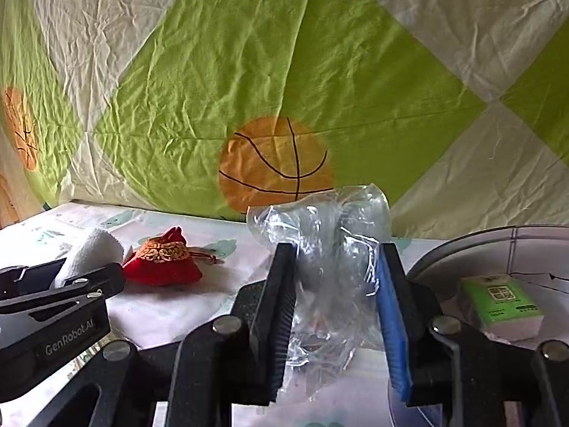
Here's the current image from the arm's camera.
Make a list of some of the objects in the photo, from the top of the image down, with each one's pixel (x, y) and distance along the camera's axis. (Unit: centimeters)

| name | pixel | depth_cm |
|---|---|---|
| red drawstring pouch | [165, 259] | 32.8 |
| green tissue pack | [499, 305] | 24.2 |

